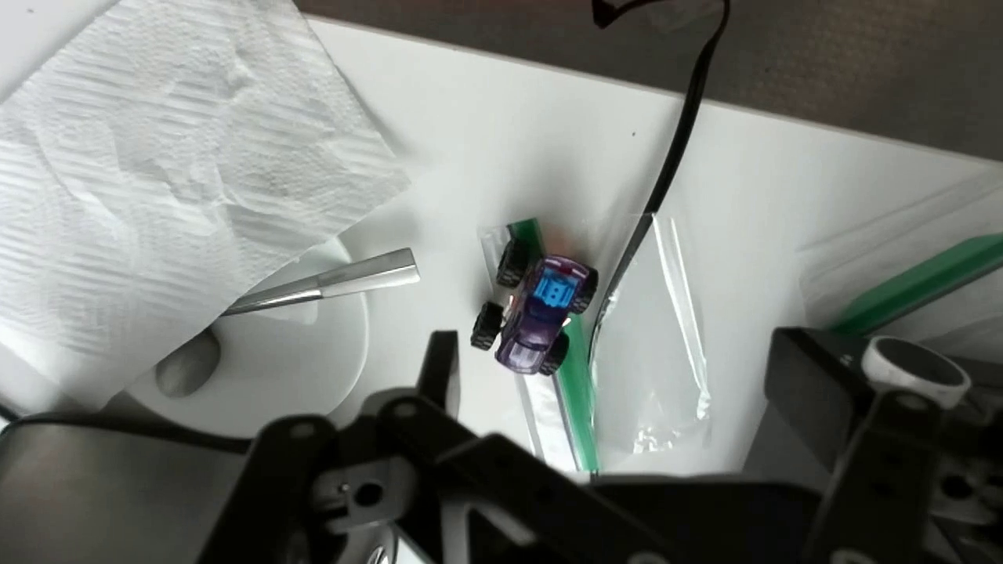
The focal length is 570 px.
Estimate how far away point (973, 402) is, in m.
0.278
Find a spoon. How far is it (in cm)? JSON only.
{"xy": [345, 280], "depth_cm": 31.9}
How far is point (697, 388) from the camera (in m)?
0.351
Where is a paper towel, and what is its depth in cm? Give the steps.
Location: (172, 142)
Opposite edges: (56, 50), (233, 301)
Span in pixels = √((233 - 56)² + (301 - 50)²) = 307 px
Real span ≈ 15.5 cm
Depth = focal length × real span / span in pixels = 570 × 15.5 / 307 = 28.8 cm
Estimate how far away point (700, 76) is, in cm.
29.8
